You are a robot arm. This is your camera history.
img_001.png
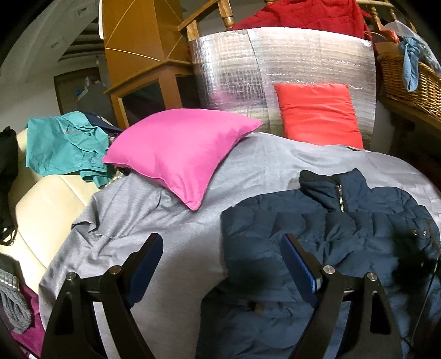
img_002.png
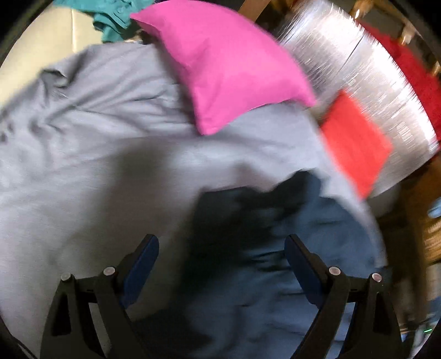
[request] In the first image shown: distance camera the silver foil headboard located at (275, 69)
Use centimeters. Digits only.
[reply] 65
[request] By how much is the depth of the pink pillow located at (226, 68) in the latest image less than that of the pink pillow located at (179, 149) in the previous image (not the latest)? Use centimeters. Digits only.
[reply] 18
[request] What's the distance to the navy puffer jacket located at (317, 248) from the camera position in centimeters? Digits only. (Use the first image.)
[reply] 20
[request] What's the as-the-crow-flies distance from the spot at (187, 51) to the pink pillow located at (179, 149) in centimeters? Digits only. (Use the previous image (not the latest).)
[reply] 77
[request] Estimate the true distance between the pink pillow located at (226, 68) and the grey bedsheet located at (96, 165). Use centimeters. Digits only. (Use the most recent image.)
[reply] 21
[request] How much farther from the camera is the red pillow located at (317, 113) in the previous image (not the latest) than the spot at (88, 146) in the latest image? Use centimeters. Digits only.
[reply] 44
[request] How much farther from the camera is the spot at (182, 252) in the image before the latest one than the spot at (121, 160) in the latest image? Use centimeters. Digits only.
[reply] 12
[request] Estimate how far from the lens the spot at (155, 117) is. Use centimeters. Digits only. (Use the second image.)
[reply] 25
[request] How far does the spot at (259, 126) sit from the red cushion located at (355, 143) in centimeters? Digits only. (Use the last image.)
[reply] 50
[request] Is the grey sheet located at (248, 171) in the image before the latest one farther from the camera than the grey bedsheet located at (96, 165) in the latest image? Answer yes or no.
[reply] yes
